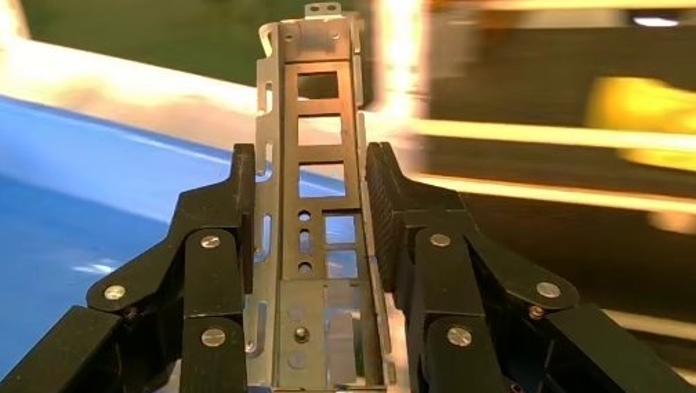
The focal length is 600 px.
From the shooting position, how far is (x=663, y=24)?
1.654m

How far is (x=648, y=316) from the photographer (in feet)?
4.683

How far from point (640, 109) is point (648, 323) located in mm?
494

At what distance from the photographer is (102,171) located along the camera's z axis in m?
0.465

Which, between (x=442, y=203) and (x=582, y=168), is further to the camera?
(x=582, y=168)

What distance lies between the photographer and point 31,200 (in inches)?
18.70

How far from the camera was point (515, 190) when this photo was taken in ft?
3.574

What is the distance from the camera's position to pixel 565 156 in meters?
1.130

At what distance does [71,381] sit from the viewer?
85 mm

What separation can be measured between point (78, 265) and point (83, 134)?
10.5 cm

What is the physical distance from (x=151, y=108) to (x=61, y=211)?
0.766 ft

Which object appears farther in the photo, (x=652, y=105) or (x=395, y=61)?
(x=652, y=105)

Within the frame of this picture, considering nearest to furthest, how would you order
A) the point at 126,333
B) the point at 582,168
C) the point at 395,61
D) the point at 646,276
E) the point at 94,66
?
the point at 126,333 → the point at 395,61 → the point at 94,66 → the point at 582,168 → the point at 646,276

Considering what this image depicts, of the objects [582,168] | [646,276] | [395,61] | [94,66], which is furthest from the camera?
[646,276]

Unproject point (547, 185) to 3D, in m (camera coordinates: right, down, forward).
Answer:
(0.338, -0.021, 1.077)

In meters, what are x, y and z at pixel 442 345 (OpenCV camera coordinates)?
(0.014, 0.023, 0.096)

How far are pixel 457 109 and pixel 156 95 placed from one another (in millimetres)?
738

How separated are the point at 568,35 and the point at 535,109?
0.430m

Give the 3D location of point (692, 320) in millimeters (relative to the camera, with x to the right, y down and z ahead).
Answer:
(749, 270, 1425)

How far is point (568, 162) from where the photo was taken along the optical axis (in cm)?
111.7

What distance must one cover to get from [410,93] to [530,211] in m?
1.226

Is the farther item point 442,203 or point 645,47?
point 645,47

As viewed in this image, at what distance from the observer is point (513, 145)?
1153 millimetres
